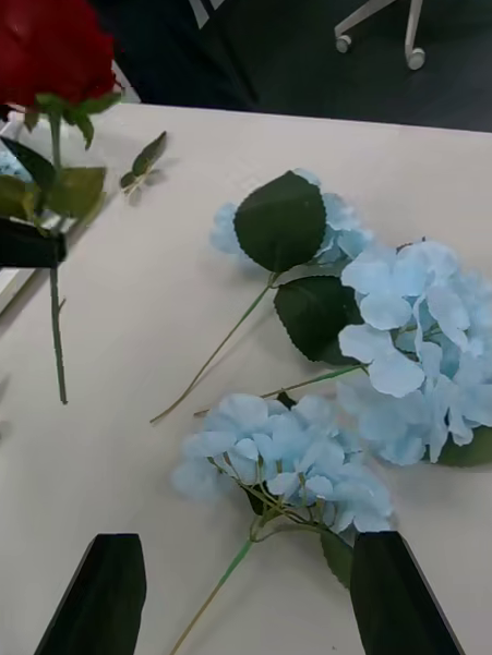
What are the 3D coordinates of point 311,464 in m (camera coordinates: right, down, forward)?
(0.046, 0.098, 0.305)

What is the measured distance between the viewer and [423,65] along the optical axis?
63.33 inches

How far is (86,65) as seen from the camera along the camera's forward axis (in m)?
0.247

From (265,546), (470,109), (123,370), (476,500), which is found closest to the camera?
(476,500)

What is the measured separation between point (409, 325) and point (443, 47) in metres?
1.777

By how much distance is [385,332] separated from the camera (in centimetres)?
30.4

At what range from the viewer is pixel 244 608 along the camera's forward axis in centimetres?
34.3

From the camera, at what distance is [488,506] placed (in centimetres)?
30.4

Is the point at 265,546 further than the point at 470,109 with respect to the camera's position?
No

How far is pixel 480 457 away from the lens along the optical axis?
0.318m

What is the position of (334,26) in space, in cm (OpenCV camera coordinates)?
(40.9, -139.8, 199.3)

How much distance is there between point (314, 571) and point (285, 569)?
2.5 centimetres

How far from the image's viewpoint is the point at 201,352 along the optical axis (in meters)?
0.487

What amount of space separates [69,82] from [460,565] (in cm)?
40.0

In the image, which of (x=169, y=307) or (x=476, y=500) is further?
(x=169, y=307)

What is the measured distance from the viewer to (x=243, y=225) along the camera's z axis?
1.392 ft

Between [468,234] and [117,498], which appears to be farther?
[117,498]

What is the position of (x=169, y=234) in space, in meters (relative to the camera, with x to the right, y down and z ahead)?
(-0.109, -0.133, 0.614)

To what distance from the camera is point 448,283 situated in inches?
12.28

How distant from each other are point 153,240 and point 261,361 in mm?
287

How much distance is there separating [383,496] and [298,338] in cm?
15.1

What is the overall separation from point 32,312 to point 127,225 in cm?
21.1

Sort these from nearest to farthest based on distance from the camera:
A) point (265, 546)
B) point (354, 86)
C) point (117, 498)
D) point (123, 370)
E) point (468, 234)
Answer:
point (265, 546), point (468, 234), point (117, 498), point (123, 370), point (354, 86)
